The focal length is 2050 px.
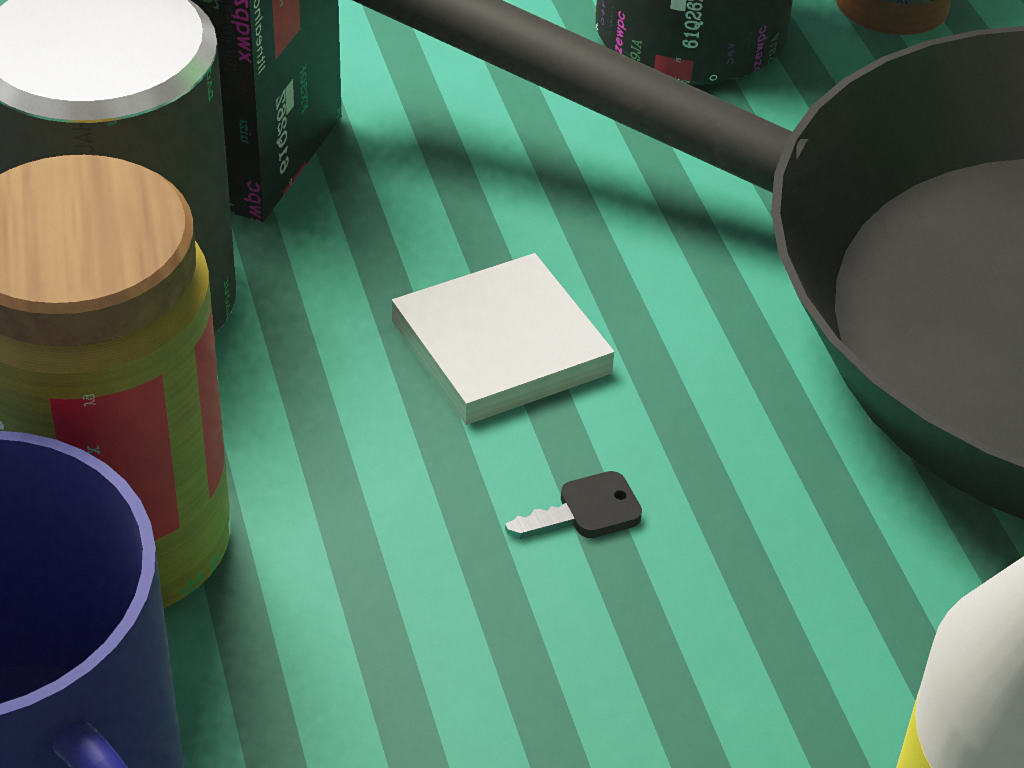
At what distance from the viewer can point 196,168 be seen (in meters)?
0.631

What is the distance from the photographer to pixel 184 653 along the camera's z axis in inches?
23.36

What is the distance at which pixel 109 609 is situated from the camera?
55.4cm

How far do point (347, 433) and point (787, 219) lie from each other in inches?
6.37

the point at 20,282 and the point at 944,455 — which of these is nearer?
the point at 20,282

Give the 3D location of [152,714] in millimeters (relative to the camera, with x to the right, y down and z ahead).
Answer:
(-89, 82, 507)

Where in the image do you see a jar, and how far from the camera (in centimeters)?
[117, 344], 52.6 centimeters

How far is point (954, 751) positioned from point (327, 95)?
16.00 inches

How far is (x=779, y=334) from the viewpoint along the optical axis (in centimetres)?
69.9

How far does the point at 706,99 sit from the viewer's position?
708 millimetres

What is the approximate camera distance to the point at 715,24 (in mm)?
772

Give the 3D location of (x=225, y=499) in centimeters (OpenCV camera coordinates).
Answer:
(-8.4, 3.4, 60.5)

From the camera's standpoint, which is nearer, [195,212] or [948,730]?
[948,730]

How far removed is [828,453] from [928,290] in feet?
0.285

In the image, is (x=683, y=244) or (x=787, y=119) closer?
(x=683, y=244)

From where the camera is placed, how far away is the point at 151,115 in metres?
0.604

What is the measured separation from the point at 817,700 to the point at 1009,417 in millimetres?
135

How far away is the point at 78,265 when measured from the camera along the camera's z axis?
20.59 inches
